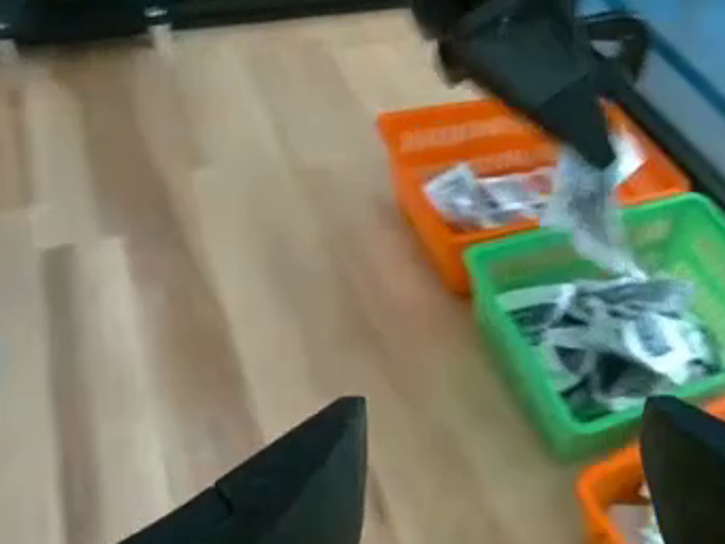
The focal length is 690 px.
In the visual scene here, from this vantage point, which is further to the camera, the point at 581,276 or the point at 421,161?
the point at 421,161

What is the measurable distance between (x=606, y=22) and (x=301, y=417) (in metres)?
0.42

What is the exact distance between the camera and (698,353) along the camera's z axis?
1.068 ft

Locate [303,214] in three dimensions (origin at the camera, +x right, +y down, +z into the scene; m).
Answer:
(-0.034, -0.035, 0.436)

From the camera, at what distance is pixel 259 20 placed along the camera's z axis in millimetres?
588

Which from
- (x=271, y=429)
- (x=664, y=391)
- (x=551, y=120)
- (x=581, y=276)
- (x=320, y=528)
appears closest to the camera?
(x=320, y=528)

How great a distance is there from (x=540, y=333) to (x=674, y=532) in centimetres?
24.1

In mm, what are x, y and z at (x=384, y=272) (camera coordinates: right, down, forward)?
(14, 0, 406)

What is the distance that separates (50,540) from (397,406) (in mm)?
160

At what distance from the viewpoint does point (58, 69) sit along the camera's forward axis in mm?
531

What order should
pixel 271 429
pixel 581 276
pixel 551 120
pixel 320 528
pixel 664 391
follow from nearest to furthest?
pixel 320 528 < pixel 551 120 < pixel 664 391 < pixel 271 429 < pixel 581 276

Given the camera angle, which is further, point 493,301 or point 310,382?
point 310,382

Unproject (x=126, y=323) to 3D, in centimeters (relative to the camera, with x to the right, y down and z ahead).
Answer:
(-12.1, 2.7, 37.7)

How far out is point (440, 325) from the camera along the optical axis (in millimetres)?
379

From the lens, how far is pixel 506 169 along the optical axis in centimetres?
45.7

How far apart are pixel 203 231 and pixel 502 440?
0.21m

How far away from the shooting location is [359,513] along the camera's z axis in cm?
9.6

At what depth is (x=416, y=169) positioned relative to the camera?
1.424ft

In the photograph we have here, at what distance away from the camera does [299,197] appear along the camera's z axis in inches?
17.59

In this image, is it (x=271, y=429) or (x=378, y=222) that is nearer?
(x=271, y=429)

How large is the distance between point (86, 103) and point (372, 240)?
23.2 cm

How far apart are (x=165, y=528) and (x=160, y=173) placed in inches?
16.32

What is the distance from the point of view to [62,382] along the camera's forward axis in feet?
1.15
